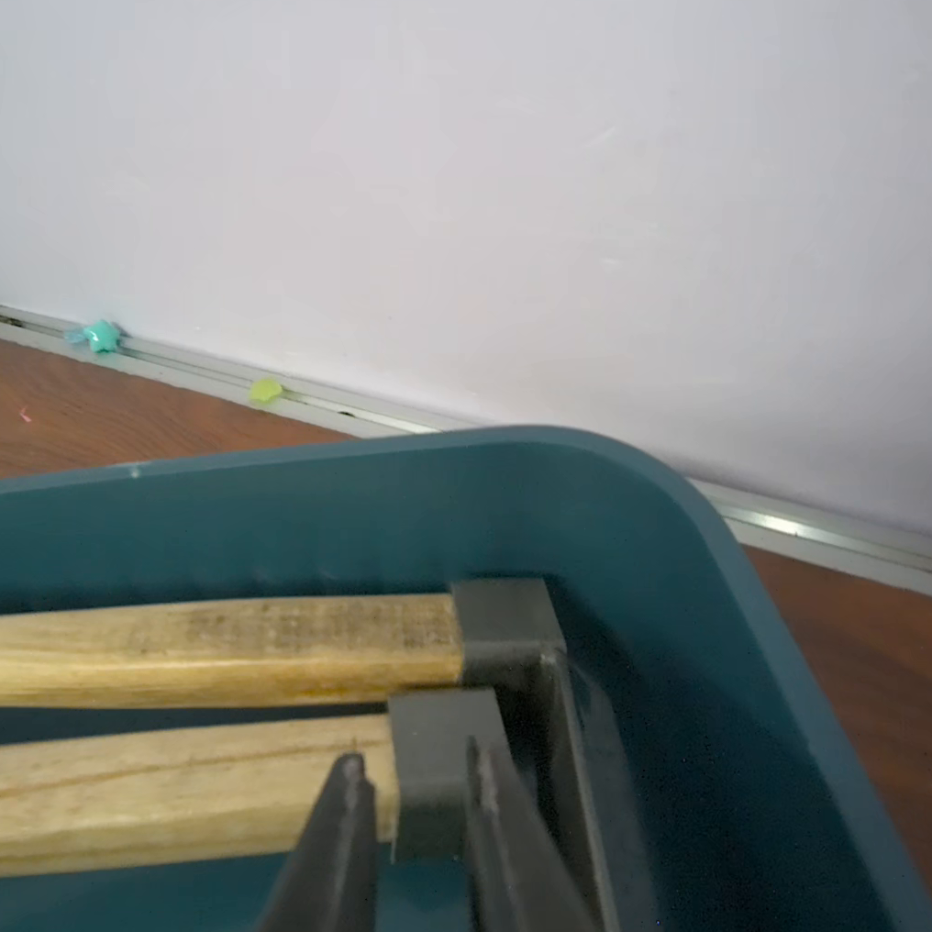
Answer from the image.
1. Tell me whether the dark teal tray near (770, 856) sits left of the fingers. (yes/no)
no
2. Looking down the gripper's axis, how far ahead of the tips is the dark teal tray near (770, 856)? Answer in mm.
21 millimetres from the fingertips.
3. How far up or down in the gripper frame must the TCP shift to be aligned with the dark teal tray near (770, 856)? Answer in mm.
Shift 47 millimetres down.
